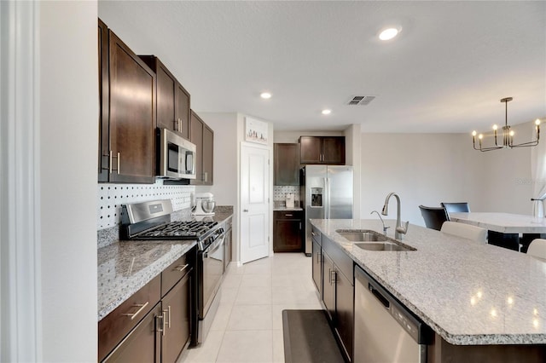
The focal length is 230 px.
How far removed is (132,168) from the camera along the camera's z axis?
56.6 inches

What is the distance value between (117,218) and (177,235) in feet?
1.55

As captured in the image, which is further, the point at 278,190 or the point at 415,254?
the point at 278,190

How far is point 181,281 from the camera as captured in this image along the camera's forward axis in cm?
159

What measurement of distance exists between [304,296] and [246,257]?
1415 millimetres

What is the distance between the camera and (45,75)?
1.57 feet

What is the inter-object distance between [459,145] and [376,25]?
5.18 metres

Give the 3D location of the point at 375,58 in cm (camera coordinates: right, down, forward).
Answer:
(98, -118, 219)

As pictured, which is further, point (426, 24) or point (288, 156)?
point (288, 156)

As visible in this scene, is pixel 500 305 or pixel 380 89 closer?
pixel 500 305

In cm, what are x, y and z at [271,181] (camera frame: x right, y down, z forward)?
(-2, 1, 441)

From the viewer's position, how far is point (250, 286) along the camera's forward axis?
2.99 m

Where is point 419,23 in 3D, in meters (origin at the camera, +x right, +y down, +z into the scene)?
(1.09, -1.18, 1.71)

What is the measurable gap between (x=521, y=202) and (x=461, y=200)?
3.25ft

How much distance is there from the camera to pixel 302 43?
1.95 m

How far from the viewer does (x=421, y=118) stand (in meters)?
4.20

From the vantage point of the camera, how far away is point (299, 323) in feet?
7.20

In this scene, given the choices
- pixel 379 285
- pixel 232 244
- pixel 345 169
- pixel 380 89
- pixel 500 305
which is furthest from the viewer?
pixel 345 169

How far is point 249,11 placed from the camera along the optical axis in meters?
1.61

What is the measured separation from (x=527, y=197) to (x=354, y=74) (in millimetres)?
4761

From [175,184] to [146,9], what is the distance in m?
1.63

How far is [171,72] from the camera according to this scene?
2.46 metres

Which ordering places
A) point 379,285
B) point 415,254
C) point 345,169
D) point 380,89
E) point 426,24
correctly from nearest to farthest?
point 379,285 < point 415,254 < point 426,24 < point 380,89 < point 345,169
